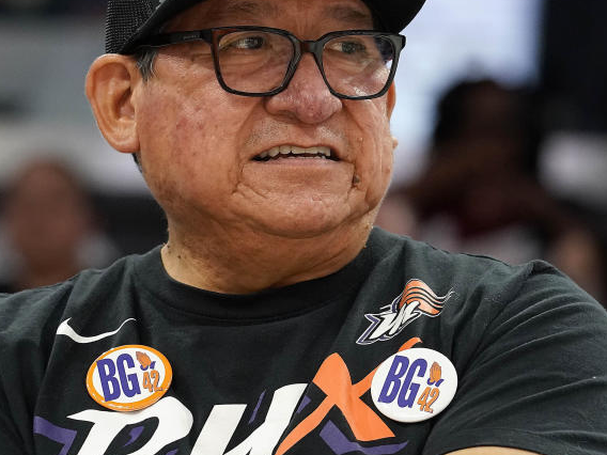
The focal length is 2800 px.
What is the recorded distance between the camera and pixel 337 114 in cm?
278

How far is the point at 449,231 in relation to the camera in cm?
717

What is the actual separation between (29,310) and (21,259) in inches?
206

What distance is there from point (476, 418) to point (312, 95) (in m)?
0.38

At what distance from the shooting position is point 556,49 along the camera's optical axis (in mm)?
12608

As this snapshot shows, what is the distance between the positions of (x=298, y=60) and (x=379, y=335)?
28 centimetres

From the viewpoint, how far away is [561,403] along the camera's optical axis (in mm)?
2562

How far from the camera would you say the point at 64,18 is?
11.4 metres

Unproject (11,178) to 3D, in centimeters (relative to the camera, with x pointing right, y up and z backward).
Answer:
(-109, 18, -1038)

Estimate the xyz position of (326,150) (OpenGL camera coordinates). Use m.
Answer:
(0.02, 0.08, -2.79)

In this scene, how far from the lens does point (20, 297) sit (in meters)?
3.10

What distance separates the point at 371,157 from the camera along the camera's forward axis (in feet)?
9.31

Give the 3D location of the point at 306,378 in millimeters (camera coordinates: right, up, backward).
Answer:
(3, -146, -2703)

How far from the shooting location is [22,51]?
453 inches

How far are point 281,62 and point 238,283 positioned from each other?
11.7 inches

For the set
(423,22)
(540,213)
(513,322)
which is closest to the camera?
(513,322)

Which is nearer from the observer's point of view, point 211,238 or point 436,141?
point 211,238

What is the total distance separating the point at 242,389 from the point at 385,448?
205mm

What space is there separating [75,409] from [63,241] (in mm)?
5336

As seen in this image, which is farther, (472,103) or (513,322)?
(472,103)

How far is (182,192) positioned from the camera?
9.44ft

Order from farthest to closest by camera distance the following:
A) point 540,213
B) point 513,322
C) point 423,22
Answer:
point 423,22 > point 540,213 > point 513,322

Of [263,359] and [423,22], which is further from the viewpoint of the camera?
[423,22]
